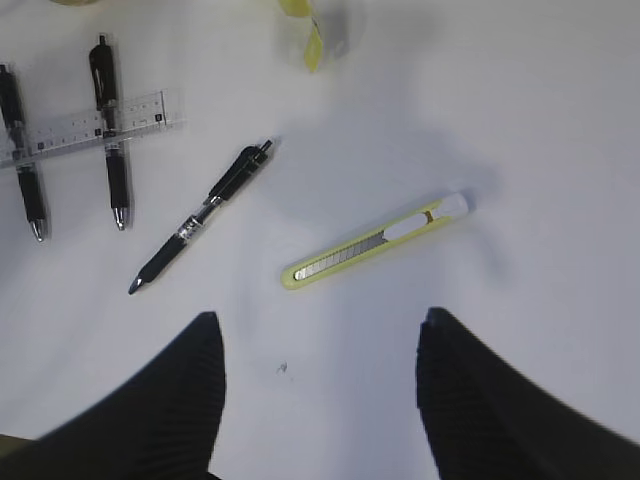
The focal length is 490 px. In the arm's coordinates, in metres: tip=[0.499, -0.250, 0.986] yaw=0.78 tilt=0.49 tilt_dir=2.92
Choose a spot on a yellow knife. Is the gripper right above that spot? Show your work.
Yellow knife: pixel (378, 240)
Going straight down, the gripper lands at: (395, 254)
Offset right in the picture ≈ -0.009 m
Offset up in the picture ≈ 0.009 m
Picture right, in the arm's axes = (cos(yaw), sin(yaw)) = (cos(0.78), sin(0.78)) = (0.711, 0.703)
Picture up, in the arm's axes = (-sin(yaw), cos(yaw)) = (-0.703, 0.711)
Move = offset right * picture right + offset up * picture up = -0.009 * (0.711, 0.703) + 0.009 * (-0.703, 0.711) = (-0.013, 0.000) m
Goal = tip + move = (0.499, -0.250) + (-0.013, 0.000) = (0.486, -0.250) m
Length of the move = sqrt((-0.013)^2 + 0.000^2) = 0.013 m
Lined up (within 0.02 m)? 0.013 < 0.02, so yes
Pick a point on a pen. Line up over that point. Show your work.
Pen: pixel (200, 215)
Going straight down, the gripper lands at: (395, 254)
Offset right in the picture ≈ -0.133 m
Offset up in the picture ≈ 0.025 m
Picture right, in the arm's axes = (cos(yaw), sin(yaw)) = (cos(0.78), sin(0.78)) = (0.711, 0.703)
Picture up, in the arm's axes = (-sin(yaw), cos(yaw)) = (-0.703, 0.711)
Move = offset right * picture right + offset up * picture up = -0.133 * (0.711, 0.703) + 0.025 * (-0.703, 0.711) = (-0.112, -0.076) m
Goal = tip + move = (0.499, -0.250) + (-0.112, -0.076) = (0.387, -0.326) m
Length of the move = sqrt((-0.112)^2 + (-0.076)^2) = 0.135 m
Lined up before moving (within 0.02 m)? 0.135 >= 0.02, so no
